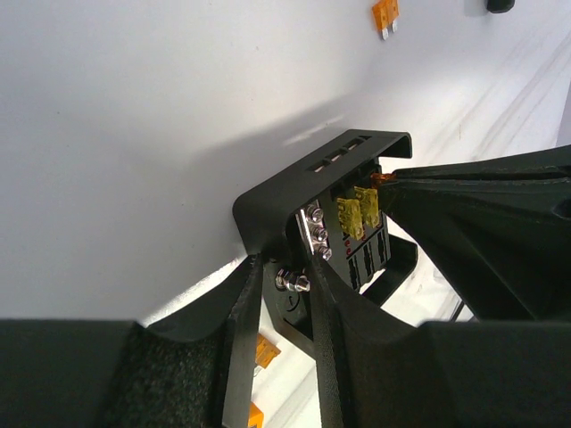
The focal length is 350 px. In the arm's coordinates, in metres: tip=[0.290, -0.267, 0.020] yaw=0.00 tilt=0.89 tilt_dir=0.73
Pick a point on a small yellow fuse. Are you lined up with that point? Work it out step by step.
Small yellow fuse: at (387, 18)
Spot straight below the gripper: (270, 257)
Gap right in the picture ~ 0.090 m
Gap up in the picture ~ 0.103 m
Picture right, in the arm's axes = (cos(yaw), sin(yaw)) = (cos(0.00), sin(0.00)) = (1.000, 0.000)
Picture up, in the arm's axes = (-sin(yaw), cos(yaw)) = (0.000, 1.000)
Move = gap right * picture right + gap up * picture up = 0.090 * (1.000, 0.000) + 0.103 * (0.000, 1.000) = (0.090, 0.103) m
Target = tip + move = (0.290, -0.267) + (0.090, 0.103) = (0.380, -0.164) m
Distance to move = sqrt(0.090**2 + 0.103**2) = 0.137 m
Lined up (within 0.02 m)? 0.137 >= 0.02, so no
